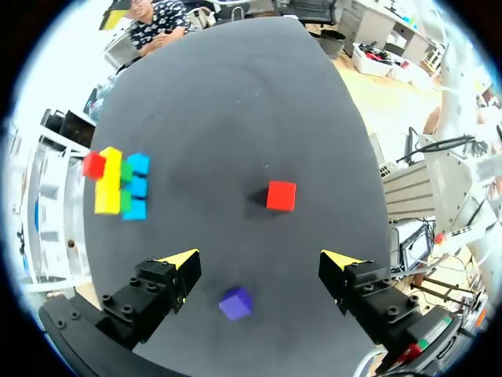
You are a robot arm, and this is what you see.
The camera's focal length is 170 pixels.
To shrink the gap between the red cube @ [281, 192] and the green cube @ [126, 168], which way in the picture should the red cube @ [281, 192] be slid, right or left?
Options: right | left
left
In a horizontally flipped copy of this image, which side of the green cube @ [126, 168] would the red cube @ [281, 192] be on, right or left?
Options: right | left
left
